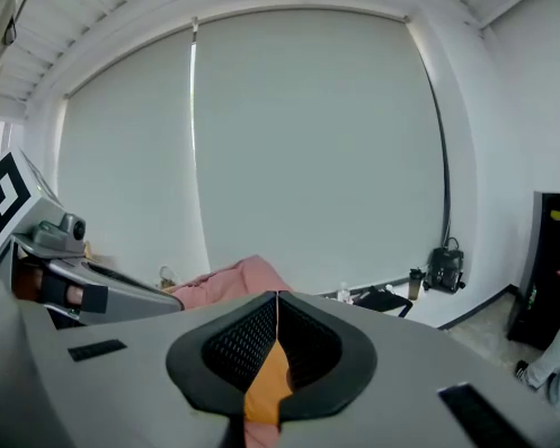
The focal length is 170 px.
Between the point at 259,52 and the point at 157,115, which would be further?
the point at 157,115

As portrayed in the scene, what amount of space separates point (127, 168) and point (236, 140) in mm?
784

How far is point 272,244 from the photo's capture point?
962 mm

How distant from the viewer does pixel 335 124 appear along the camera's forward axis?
81.8 cm

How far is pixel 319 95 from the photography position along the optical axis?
30.74 inches

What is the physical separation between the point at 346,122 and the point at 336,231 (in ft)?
2.060

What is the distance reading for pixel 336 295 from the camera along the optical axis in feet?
3.431

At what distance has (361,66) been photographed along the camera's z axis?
72.9cm

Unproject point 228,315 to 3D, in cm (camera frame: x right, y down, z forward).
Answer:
(-2.8, 5.0, 8.5)

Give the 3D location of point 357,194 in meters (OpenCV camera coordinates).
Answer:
(0.442, -0.164, 0.903)

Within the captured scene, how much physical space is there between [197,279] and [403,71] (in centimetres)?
169.6

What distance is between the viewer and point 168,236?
38.10 inches

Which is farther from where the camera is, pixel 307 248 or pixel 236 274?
pixel 307 248

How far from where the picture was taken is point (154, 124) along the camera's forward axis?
820 millimetres

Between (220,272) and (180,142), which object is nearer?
(220,272)

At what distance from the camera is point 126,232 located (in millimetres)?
966

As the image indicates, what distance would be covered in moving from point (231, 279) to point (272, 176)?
549 millimetres

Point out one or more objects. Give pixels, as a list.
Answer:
- pillow [268, 382]
